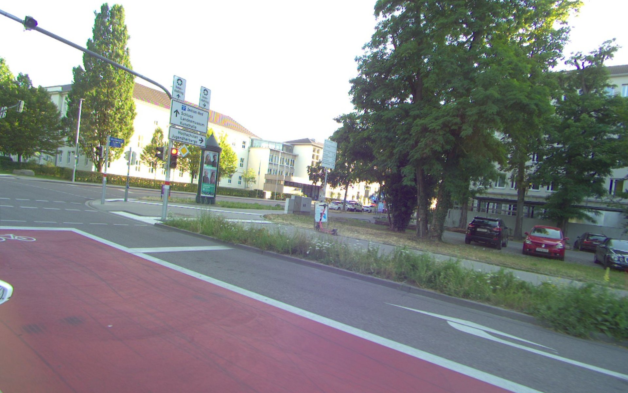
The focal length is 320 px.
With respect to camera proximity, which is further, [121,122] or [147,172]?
[147,172]

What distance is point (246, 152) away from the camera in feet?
253

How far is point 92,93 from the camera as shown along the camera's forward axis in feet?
121

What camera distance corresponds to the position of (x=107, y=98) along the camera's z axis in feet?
126

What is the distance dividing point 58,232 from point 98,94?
3736 centimetres

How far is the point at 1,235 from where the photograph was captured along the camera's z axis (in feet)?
22.3

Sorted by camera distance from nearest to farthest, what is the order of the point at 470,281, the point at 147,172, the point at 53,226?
the point at 470,281 → the point at 53,226 → the point at 147,172

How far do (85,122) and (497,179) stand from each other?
141ft

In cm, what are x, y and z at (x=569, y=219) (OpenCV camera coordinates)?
(2210, 118, 2812)

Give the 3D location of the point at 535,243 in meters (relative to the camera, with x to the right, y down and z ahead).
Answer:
(11.10, 1.86, 16.28)

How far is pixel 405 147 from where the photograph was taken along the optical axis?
14762 millimetres

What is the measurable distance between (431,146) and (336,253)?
720cm

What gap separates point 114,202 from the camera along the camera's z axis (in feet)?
64.0

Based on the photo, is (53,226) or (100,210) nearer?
(53,226)

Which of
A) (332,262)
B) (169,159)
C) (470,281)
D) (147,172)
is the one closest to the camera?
(470,281)

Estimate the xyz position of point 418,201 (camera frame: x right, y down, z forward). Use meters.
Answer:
(6.65, -0.22, 20.94)

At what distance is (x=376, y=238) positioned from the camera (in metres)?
13.7

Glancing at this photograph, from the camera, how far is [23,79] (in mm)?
38309

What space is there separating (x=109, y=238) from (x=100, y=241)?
58 centimetres

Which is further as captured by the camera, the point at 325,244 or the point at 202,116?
the point at 202,116

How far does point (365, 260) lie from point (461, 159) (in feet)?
39.4

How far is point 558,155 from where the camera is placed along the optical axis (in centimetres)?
2701

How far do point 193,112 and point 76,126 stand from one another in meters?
34.3
